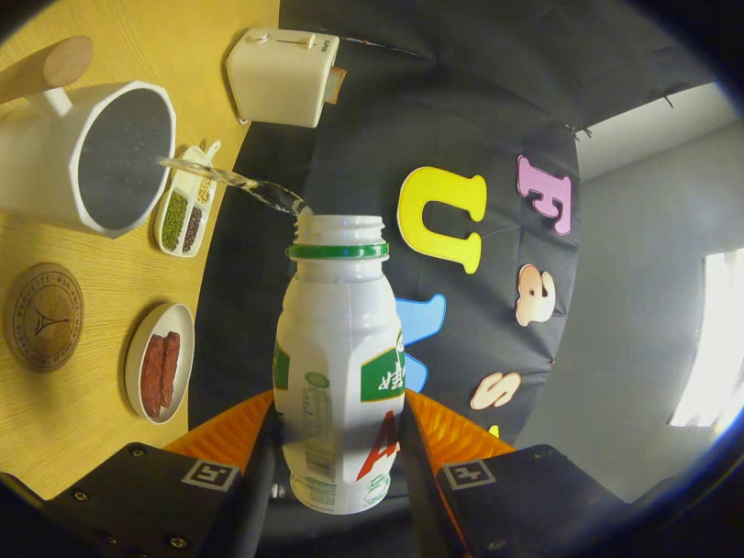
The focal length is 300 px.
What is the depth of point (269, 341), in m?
0.694
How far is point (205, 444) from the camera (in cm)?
8.3
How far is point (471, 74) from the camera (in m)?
0.844
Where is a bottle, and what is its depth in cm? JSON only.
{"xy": [338, 364], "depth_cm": 9.6}
